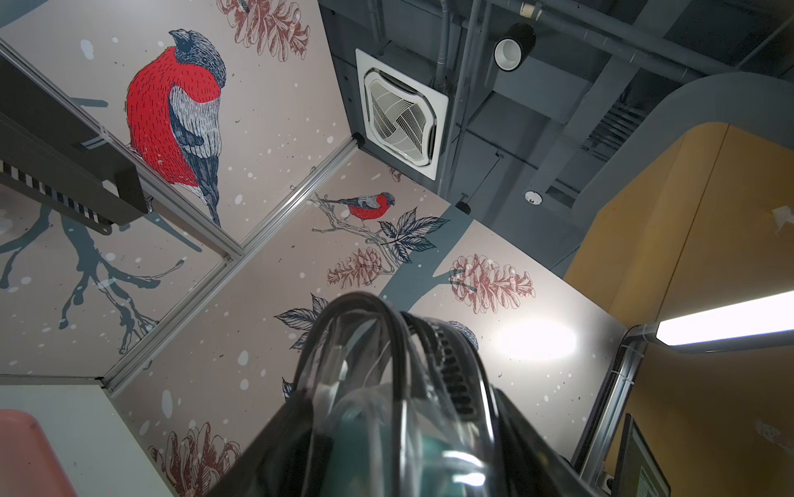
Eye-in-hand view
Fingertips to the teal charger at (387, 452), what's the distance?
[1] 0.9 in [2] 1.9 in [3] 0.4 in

[1]

